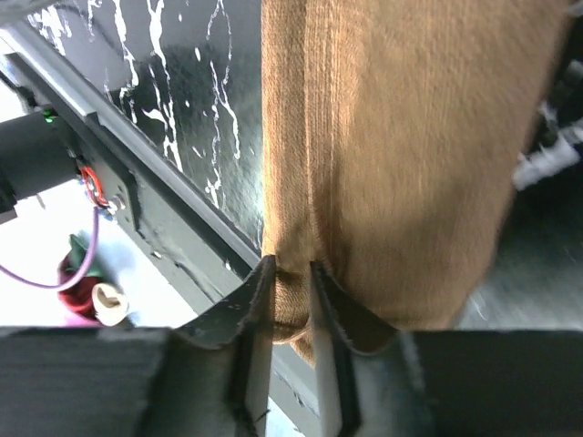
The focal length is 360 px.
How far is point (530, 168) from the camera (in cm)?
8.5
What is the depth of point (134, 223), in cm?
31.1
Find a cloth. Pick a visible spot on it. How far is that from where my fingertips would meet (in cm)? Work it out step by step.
Where the fingertips would meet: at (290, 269), depth ≈ 14.9 cm
Cloth: at (402, 102), depth ≈ 9.4 cm
Ahead = object depth − fingertip depth = 9.4 − 14.9 = -5.5 cm
Right of the fingertips ≈ 3.0 cm
Down from the fingertips ≈ -5.1 cm
Straight-line distance = √(ahead² + right² + down²) = √((-5.5)² + 3.0² + (-5.1)²) = 8.1 cm
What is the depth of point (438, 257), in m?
0.105
